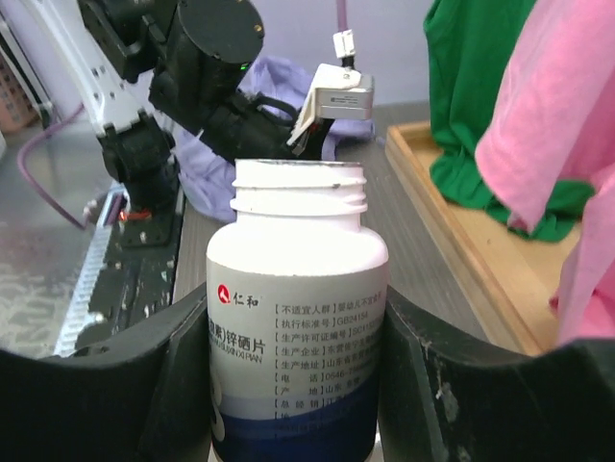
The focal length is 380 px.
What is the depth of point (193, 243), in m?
0.546
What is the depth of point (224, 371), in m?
0.097
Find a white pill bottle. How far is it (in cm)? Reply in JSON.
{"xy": [298, 273], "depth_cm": 8.6}
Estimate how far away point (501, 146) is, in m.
0.201
